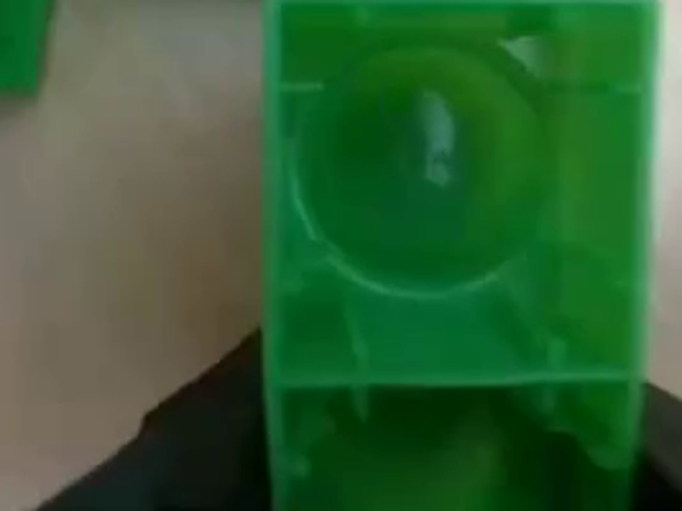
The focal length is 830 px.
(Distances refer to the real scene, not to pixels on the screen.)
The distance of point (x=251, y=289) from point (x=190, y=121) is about 2.2 centimetres.
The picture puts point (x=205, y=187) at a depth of 10.2 centimetres.
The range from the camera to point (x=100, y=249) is 10.3 centimetres.
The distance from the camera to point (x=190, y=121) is 10.0 centimetres.
